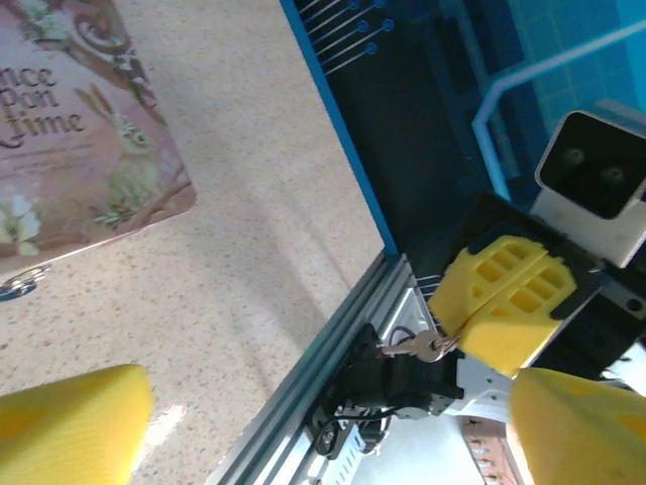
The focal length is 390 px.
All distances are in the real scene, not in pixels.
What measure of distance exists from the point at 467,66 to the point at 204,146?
16.76 inches

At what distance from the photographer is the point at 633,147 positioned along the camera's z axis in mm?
164

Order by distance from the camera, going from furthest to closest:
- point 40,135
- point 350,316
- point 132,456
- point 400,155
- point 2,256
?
point 400,155, point 350,316, point 40,135, point 2,256, point 132,456

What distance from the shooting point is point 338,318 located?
0.559 m

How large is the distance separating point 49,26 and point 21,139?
7.9cm

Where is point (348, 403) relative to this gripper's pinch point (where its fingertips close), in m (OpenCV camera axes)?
(0.032, 0.174, 0.412)

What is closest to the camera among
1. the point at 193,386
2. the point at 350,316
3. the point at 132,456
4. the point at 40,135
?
the point at 132,456

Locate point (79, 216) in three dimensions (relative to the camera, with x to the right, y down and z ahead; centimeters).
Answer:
(-14.1, -1.5, 22.6)

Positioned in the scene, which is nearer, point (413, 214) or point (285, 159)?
point (285, 159)

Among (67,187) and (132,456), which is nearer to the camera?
(132,456)

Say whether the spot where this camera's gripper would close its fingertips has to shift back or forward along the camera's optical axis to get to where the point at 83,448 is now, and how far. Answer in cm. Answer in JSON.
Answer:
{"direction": "back", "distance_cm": 2.3}

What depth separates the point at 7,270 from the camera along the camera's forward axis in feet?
0.634

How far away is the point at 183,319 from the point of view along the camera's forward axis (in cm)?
36.0

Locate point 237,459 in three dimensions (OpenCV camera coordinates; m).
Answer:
(-0.082, 0.208, 0.374)

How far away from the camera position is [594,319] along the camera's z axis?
0.642ft

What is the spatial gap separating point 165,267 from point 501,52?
551 millimetres

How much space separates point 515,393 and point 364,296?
0.540 metres

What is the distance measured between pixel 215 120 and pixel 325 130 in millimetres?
239

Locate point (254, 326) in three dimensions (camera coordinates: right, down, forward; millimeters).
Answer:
(-74, 92, 429)

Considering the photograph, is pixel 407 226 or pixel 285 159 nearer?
pixel 285 159

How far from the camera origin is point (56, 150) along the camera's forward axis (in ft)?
0.735

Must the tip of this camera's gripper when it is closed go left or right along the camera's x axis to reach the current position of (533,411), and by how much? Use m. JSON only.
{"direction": "right", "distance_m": 0.044}

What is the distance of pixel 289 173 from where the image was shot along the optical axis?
54.2cm

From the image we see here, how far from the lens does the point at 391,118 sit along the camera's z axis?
27.06 inches

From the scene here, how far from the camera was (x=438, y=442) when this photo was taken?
2.363ft

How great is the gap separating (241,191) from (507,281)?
0.347 m

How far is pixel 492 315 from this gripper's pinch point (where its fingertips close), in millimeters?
92
